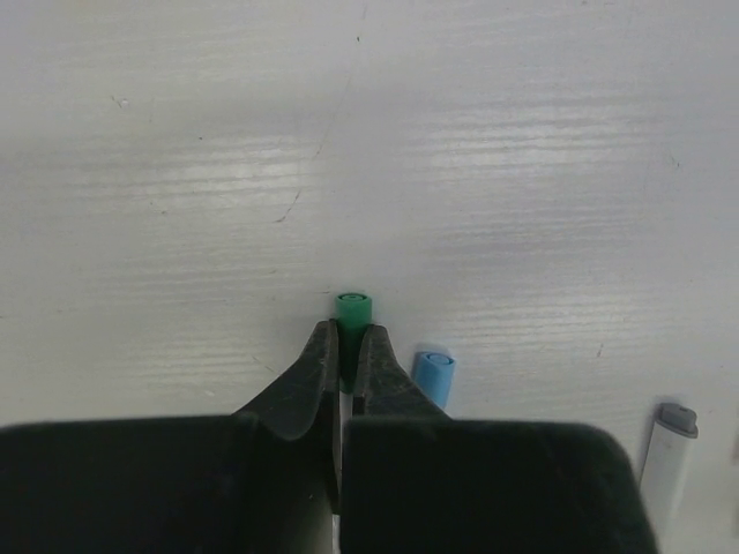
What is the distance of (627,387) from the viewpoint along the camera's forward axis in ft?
0.521

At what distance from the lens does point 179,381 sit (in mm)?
153

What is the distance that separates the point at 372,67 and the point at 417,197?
40 millimetres

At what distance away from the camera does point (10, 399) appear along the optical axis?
0.499ft

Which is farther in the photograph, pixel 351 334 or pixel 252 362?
pixel 252 362

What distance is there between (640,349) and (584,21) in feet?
0.351

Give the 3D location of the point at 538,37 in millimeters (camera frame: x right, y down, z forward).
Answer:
(49, -72, 132)

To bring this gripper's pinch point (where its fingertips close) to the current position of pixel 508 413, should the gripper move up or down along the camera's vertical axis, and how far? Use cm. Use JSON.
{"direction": "down", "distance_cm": 3.0}

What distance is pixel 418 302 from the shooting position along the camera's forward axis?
0.149m

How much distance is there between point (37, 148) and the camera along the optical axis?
0.440 feet

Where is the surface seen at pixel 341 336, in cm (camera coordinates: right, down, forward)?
(-0.9, 1.5, 12.7)

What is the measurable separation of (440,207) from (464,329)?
0.042 m

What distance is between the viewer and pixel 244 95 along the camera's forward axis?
0.133 meters

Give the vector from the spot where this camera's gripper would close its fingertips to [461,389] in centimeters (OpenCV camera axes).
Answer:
(3.7, 2.1, 0.7)

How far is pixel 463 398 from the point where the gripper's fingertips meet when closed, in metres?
0.045

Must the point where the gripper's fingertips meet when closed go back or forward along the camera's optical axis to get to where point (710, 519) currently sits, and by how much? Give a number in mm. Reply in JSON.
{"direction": "forward", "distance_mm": 23}

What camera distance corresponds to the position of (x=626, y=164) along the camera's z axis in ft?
0.462

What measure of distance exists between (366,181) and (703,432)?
15.3 cm

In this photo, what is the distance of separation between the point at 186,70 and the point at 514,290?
4.77 inches

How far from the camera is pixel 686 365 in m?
0.158

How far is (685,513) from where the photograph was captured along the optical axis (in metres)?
0.172

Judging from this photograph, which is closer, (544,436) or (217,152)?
(544,436)

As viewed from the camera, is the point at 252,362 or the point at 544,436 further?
the point at 252,362

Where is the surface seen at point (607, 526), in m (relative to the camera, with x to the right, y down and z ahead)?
(0.015, 0.016, 0.029)

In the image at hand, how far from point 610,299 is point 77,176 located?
0.573 ft
